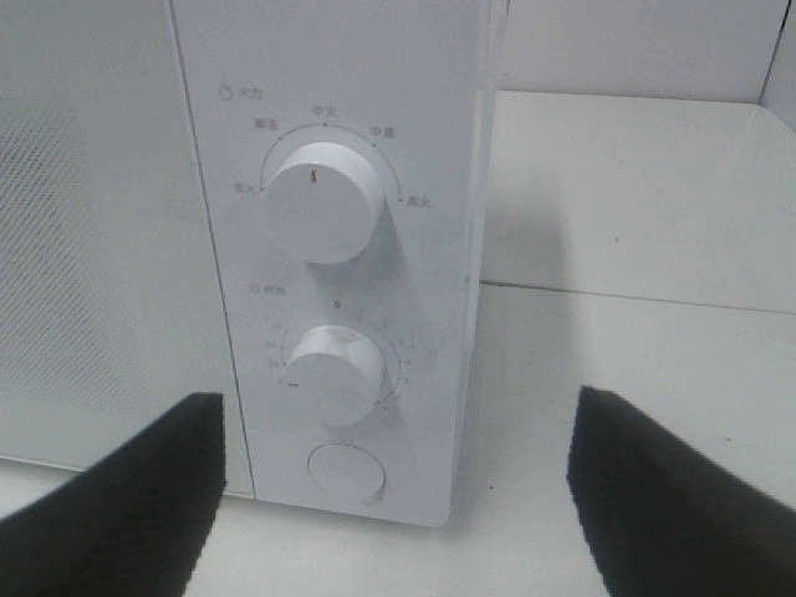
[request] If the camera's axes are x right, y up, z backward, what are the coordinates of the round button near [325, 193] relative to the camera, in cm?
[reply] (-2.2, 2.5, -19.2)
